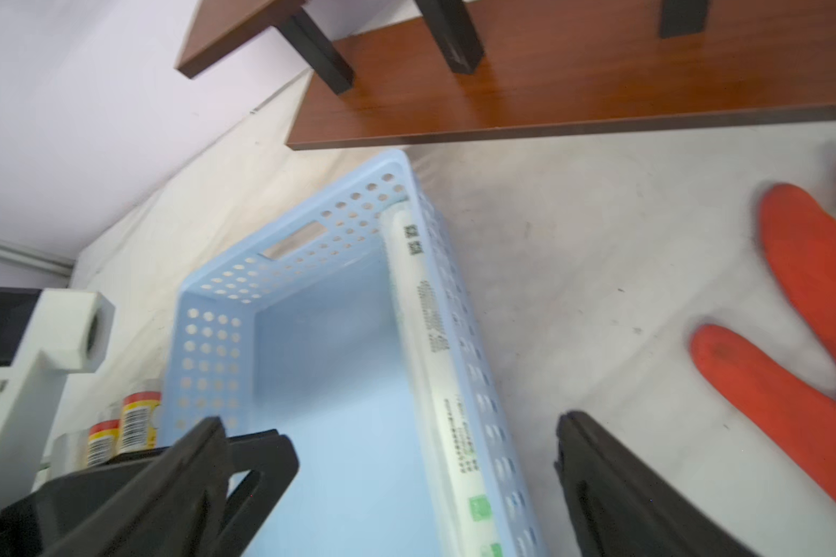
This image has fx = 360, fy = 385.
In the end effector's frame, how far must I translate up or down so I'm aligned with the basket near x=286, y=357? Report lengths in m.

Down 0.174 m.

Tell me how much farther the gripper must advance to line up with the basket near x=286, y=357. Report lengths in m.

0.199 m.

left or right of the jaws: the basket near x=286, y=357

Left.

